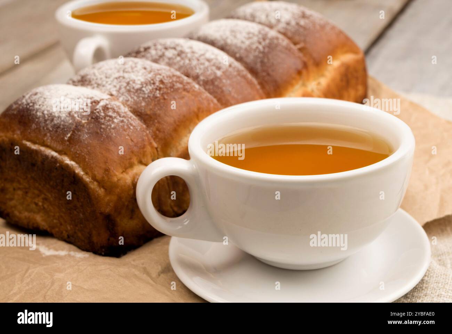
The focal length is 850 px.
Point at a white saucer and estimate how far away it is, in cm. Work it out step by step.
Position in the image: (307, 285)
Edge pixels: (178, 276), (428, 265)
Size in the image = sqrt((428 - 178)**2 + (276 - 265)**2) = 250 px
Physical size ~ 12.1 cm
Distance from the camera = focal length * physical size / size in the image = 850 * 12.1 / 250 = 41.1 cm
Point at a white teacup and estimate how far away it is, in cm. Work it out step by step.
Position in the image: (299, 195)
Edge pixels: (136, 197), (408, 179)
Size in the image = sqrt((408 - 136)**2 + (197 - 179)**2) = 273 px
Physical size ~ 12.6 cm
Distance from the camera = focal length * physical size / size in the image = 850 * 12.6 / 273 = 39.2 cm
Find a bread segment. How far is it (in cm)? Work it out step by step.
Position in the image: (204, 68)
Edge pixels: (147, 42), (264, 96)
Size in the image = sqrt((264 - 147)**2 + (96 - 42)**2) = 129 px
Physical size ~ 7.9 cm
Distance from the camera = focal length * physical size / size in the image = 850 * 7.9 / 129 = 52.1 cm
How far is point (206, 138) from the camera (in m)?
0.41
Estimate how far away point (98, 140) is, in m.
0.45
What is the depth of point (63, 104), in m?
0.46
